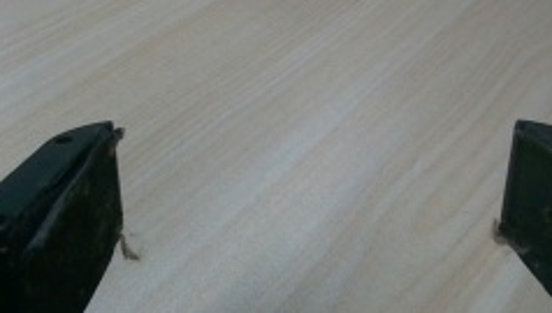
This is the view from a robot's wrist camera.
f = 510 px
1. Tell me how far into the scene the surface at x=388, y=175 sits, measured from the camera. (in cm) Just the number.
17.0
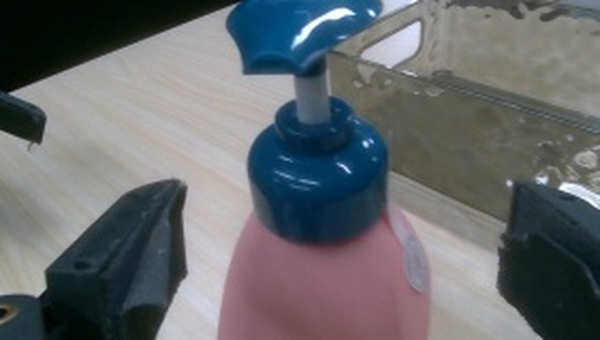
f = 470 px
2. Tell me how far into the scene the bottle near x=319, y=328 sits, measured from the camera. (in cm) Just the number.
12.5
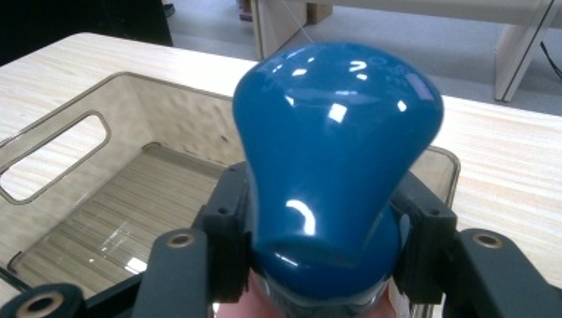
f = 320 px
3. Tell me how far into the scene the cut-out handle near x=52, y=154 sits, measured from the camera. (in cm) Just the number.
31.4
